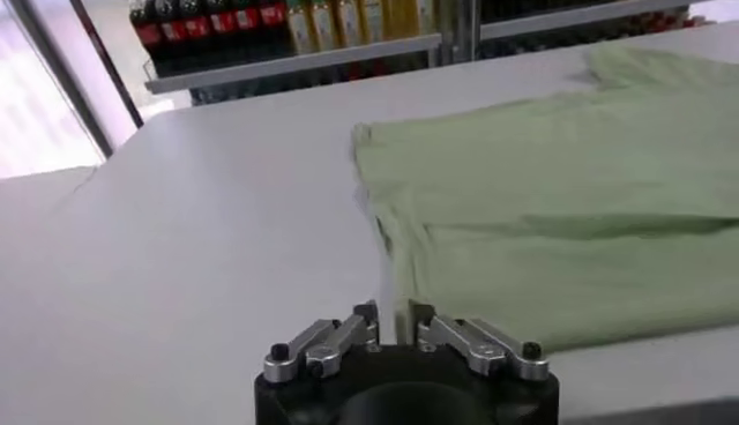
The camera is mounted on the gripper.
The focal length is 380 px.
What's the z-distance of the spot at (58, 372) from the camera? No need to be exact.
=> about 27 centimetres
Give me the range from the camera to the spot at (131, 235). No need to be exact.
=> about 39 centimetres
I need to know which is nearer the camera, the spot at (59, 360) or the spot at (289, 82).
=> the spot at (59, 360)
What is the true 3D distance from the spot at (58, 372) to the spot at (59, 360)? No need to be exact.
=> about 1 centimetre
